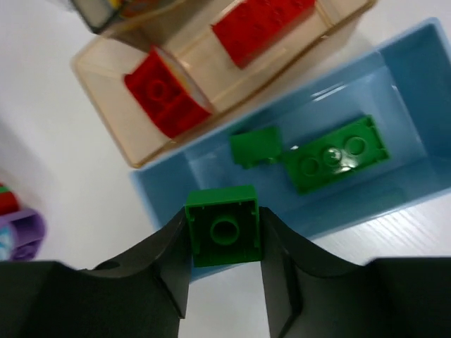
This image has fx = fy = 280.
The separation between the fingertips and the light blue bin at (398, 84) measures 14.0 centimetres.
The purple rectangular plastic brick is at a depth of 26.3 centimetres.
Measured left/right from the fingertips, the purple rectangular plastic brick sits 19.4 centimetres left.
